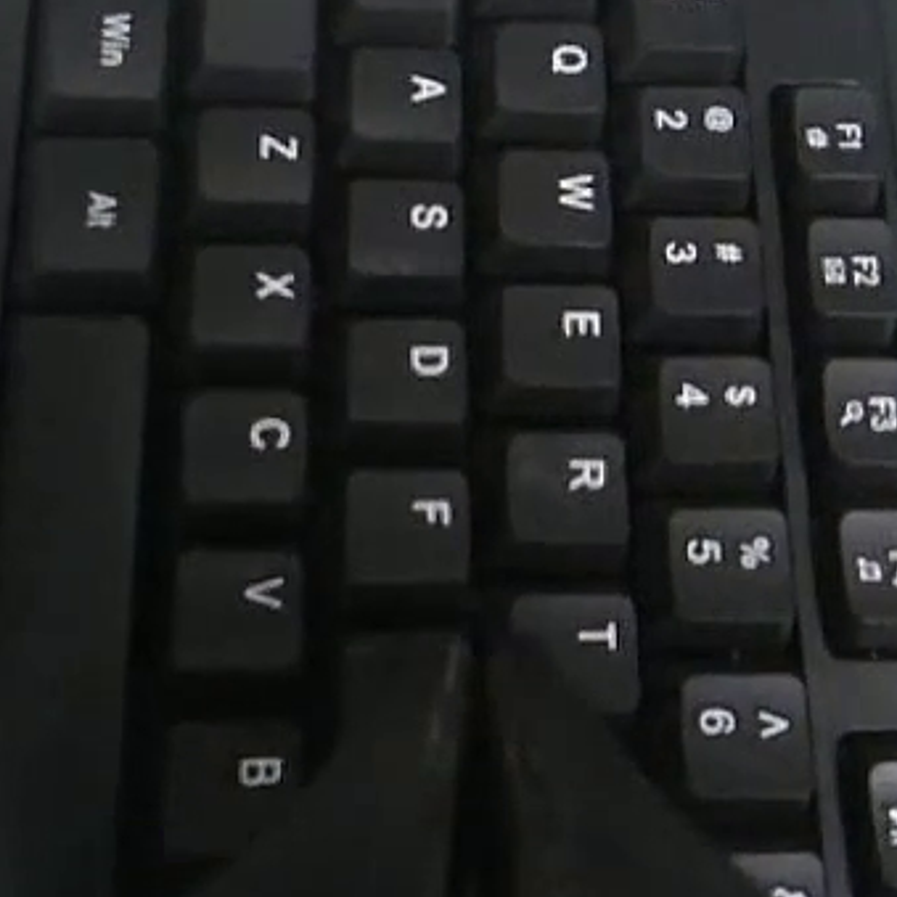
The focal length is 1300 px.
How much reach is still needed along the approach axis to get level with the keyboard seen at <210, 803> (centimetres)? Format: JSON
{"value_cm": 1.6}
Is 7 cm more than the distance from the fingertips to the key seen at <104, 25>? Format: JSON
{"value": false}
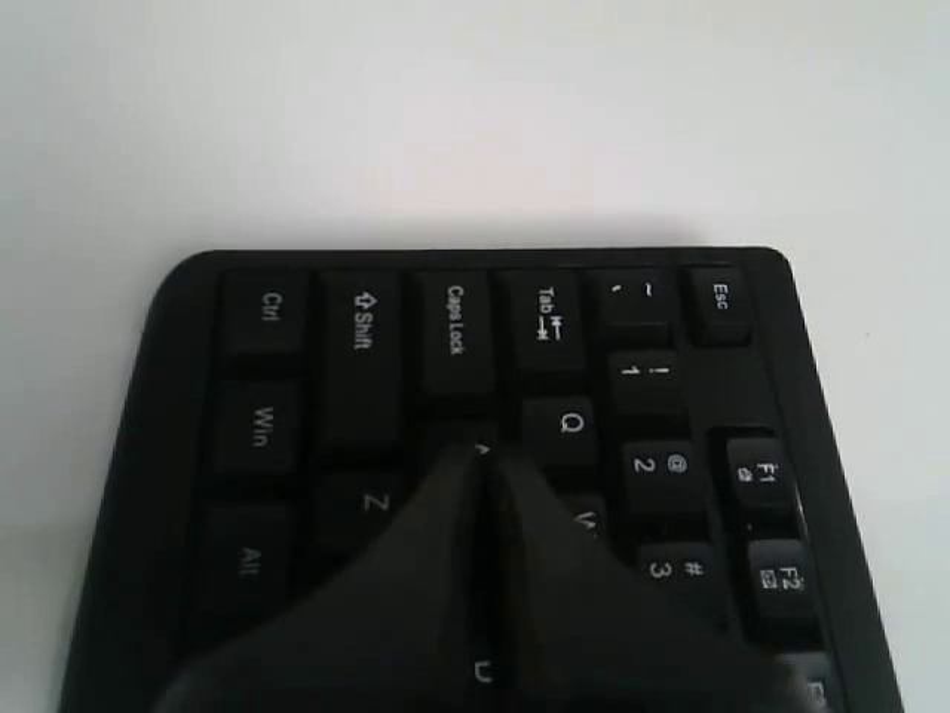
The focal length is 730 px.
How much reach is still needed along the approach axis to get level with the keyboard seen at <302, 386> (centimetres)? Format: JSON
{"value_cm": 2.8}
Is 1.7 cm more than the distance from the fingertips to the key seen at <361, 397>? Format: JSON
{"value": false}
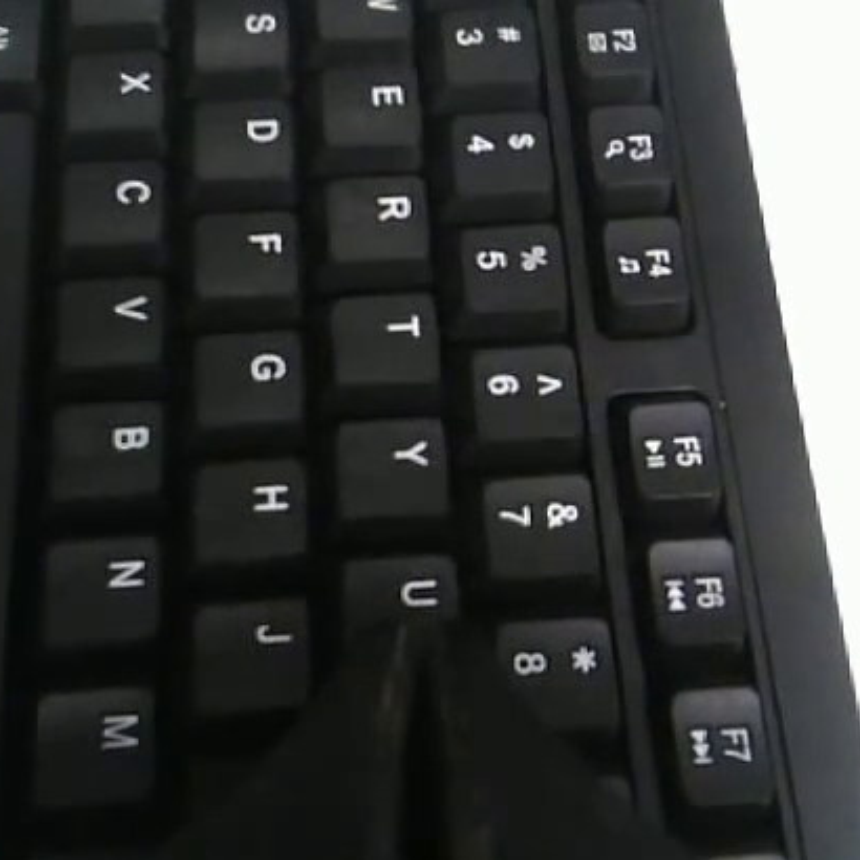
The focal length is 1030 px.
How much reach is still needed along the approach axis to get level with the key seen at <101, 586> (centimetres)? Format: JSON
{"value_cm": 1.8}
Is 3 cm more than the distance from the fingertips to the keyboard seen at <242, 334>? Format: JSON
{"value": false}
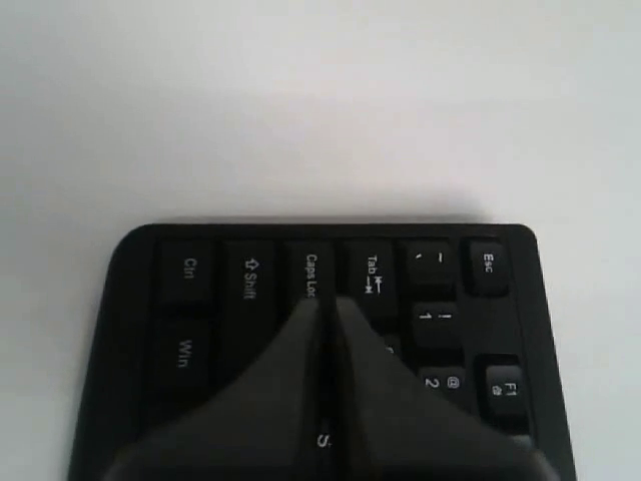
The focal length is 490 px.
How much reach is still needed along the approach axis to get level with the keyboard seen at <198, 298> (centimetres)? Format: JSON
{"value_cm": 3.0}
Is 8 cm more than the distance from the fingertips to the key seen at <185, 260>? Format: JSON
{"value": true}
